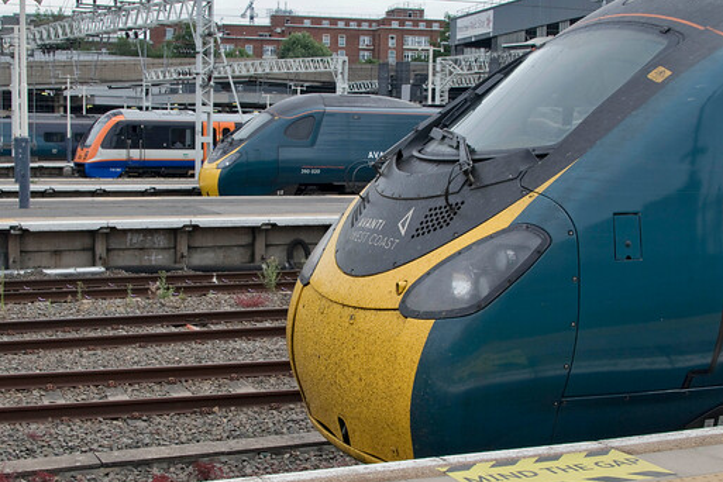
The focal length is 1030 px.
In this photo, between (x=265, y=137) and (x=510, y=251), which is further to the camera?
(x=265, y=137)

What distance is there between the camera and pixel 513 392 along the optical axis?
16.5 feet

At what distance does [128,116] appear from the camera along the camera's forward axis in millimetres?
37960

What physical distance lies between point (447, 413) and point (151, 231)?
41.1 feet

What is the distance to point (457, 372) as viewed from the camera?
4918 millimetres

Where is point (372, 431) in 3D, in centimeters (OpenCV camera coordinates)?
(6, 98, 528)

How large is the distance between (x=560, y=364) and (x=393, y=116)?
2064 centimetres

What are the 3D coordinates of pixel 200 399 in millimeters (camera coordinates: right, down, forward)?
(-1363, 1346, 8732)

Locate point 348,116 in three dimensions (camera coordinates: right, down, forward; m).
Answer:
(-0.31, -3.05, 25.12)

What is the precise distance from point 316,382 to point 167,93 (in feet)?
229

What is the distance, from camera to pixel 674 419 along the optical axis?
217 inches

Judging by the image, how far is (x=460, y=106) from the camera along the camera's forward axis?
671 cm

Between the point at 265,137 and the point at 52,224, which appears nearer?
the point at 52,224

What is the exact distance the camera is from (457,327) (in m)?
4.90

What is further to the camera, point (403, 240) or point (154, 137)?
point (154, 137)

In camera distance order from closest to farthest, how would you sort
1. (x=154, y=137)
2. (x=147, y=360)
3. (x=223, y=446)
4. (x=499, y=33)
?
(x=223, y=446), (x=147, y=360), (x=154, y=137), (x=499, y=33)

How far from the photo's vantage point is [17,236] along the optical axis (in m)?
16.1

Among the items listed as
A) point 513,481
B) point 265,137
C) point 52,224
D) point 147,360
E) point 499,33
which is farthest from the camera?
point 499,33

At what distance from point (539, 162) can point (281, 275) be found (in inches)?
438

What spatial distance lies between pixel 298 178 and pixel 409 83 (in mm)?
32368

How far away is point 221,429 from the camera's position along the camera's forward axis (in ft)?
27.4

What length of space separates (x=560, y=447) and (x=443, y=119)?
8.08 ft

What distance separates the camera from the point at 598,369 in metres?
5.17
